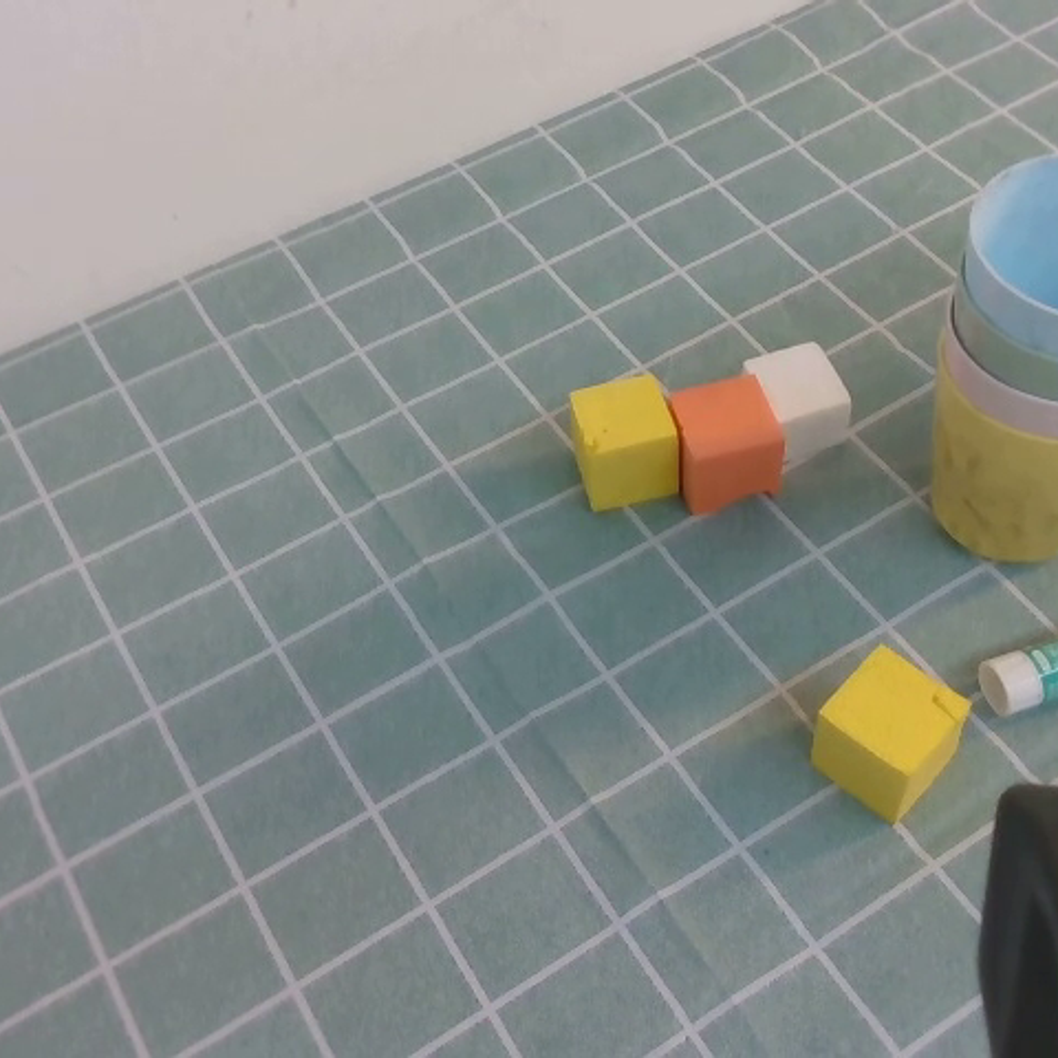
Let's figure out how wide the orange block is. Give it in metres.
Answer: About 0.039 m across.
